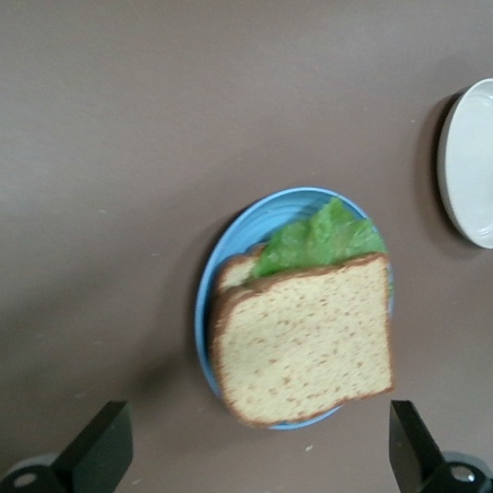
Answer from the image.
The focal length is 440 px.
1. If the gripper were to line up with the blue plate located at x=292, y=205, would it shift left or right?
right
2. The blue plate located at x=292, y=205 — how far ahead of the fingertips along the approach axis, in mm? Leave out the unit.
211
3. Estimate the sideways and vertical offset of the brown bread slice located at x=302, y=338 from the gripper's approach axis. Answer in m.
0.019 to the right, 0.022 down
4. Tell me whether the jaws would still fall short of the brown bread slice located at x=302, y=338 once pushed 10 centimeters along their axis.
yes
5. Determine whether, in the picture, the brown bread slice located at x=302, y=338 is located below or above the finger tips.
above
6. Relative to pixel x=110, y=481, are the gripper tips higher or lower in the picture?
higher
